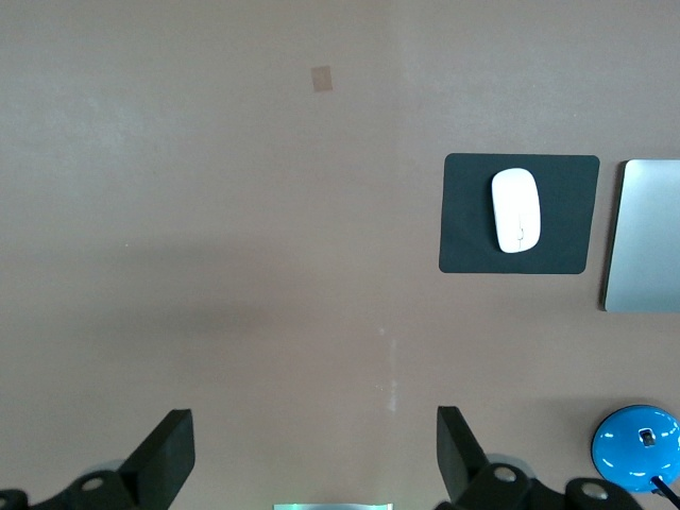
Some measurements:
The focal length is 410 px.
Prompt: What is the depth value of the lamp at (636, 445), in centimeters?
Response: 60.0

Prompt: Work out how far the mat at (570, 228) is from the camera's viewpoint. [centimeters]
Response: 55.8

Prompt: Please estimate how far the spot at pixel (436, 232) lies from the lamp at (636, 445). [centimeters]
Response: 43.8

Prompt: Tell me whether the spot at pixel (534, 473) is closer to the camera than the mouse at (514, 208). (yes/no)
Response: no

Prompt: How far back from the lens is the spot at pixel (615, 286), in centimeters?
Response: 57.2

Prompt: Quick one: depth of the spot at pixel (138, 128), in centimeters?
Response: 52.7

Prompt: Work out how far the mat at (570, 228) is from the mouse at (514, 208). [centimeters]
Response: 9.3

